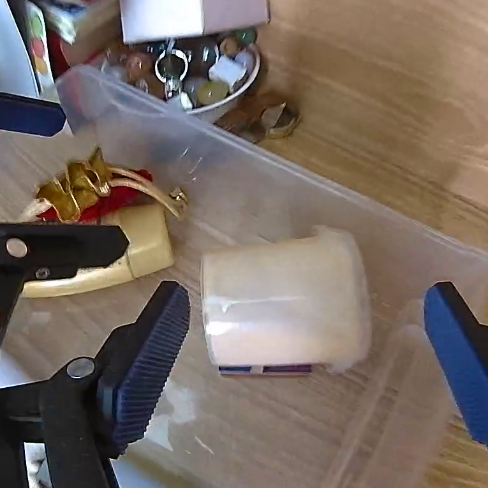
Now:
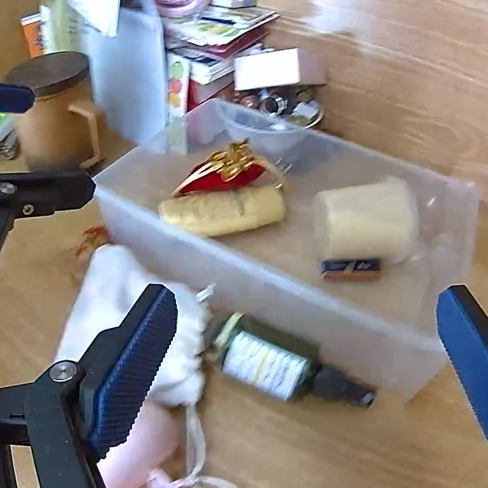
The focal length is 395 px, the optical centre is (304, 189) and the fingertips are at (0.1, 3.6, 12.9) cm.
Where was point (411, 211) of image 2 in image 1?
[358, 301]
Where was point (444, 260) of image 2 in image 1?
[415, 339]
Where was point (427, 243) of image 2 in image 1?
[388, 319]
